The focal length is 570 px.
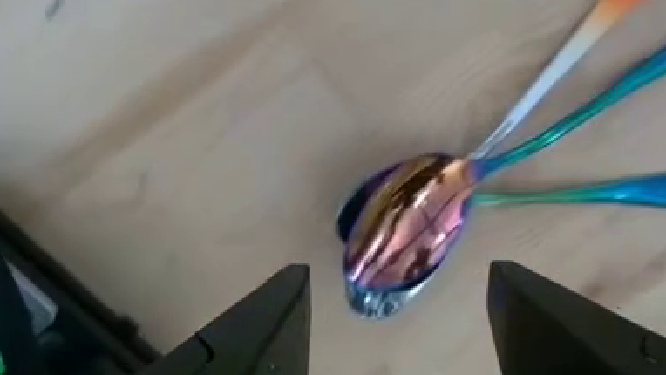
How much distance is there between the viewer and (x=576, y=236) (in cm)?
24.0

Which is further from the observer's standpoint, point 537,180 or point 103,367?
point 537,180

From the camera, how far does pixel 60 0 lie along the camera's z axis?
17.4 centimetres

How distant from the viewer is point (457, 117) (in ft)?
0.694

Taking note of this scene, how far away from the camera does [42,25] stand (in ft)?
0.574

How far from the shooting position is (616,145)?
22.9 centimetres

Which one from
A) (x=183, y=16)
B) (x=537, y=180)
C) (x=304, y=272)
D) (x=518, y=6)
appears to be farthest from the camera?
(x=537, y=180)

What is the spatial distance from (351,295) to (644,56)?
148 millimetres

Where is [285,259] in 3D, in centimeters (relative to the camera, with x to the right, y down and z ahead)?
(-1.8, 2.7, 21.7)

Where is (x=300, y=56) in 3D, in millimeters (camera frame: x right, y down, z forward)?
(-11, -45, 193)

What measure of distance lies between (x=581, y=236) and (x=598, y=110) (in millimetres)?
55

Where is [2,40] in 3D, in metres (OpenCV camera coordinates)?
(-0.102, -0.045, 0.174)

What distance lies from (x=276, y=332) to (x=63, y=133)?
142mm

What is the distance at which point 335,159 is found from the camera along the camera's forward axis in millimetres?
208

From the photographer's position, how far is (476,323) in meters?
0.245

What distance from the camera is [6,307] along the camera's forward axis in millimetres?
168

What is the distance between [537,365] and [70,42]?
0.164 meters

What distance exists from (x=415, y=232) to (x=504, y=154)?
0.180ft

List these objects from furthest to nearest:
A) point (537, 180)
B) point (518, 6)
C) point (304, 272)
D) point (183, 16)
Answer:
point (537, 180) > point (518, 6) > point (183, 16) > point (304, 272)

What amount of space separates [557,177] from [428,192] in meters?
0.069

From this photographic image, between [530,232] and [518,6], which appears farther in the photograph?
[530,232]

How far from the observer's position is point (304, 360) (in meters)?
0.097

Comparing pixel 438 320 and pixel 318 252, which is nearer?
pixel 318 252
